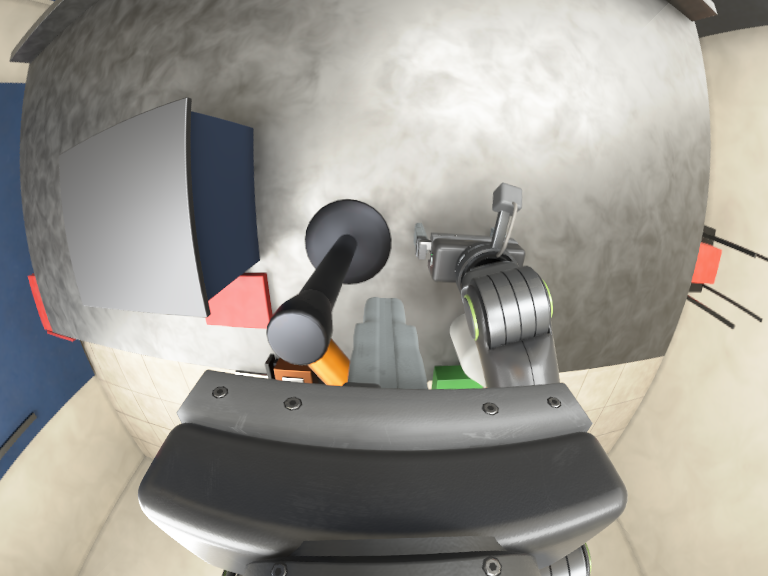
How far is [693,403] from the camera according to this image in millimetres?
1182

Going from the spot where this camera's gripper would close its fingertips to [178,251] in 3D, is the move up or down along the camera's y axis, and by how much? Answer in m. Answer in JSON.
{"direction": "up", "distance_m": 0.053}

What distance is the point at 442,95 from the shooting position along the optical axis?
14.25 inches

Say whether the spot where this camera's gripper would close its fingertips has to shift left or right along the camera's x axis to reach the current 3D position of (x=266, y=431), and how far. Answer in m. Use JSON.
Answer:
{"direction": "left", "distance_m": 0.026}

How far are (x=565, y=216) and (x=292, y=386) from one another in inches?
20.04

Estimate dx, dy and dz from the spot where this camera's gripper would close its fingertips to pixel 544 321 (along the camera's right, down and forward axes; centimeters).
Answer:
(13.0, 1.3, 4.8)

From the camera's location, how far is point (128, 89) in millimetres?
322

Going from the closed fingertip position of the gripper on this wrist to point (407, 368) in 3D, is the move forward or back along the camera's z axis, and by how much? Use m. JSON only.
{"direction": "back", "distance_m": 0.061}

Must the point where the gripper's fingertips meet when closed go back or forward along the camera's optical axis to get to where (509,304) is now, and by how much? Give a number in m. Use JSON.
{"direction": "forward", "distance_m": 0.051}

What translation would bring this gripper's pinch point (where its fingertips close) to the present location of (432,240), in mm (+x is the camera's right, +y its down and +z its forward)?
(57, -70, 174)

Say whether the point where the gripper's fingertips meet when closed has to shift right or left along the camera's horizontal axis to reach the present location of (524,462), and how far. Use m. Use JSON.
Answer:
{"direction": "right", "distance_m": 0.031}

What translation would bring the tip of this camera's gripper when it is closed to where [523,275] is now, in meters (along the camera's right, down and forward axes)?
(0.116, -0.025, 0.060)

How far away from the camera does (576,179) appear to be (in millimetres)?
400

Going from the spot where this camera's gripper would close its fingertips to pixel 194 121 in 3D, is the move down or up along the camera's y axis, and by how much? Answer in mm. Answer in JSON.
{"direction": "up", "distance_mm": 194}

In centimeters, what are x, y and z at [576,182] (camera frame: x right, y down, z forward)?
(32.9, -18.0, 40.2)

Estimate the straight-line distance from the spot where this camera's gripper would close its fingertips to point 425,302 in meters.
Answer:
0.329

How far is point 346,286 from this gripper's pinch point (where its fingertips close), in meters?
0.318

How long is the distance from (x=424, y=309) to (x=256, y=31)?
21.99 inches

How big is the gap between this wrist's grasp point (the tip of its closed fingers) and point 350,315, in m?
0.338

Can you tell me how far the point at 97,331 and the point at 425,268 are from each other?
883mm
